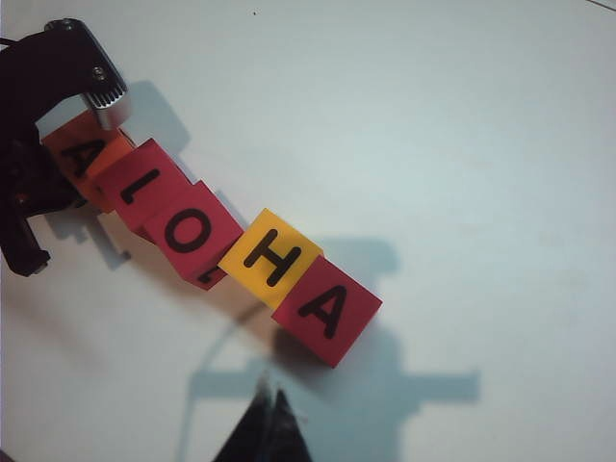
**Question:** Question for the scene: gripper goes 50cm ahead in its facing direction — is the orange block located at (84, 148) still beyond it? Answer yes or no.
**Answer:** no

**Question:** fingertips—the pink block located at (193, 230) distance? Round it. Reply in plain English.
**Answer:** 21cm away.

**Question:** Is 37cm more than the distance from the fingertips to the pink-red block located at (328, 308)? Answer yes or no.
**Answer:** yes

**Question:** How much farther forward along the gripper's axis is the yellow block located at (272, 254) than the fingertips? Round it. Reply in plain English.
**Answer:** About 17cm, forward only.

**Question:** How far sideways must you move the gripper to be aligned with the orange block located at (84, 148)? Round it. Reply in plain English.
**Answer:** Approximately 16cm to the left.

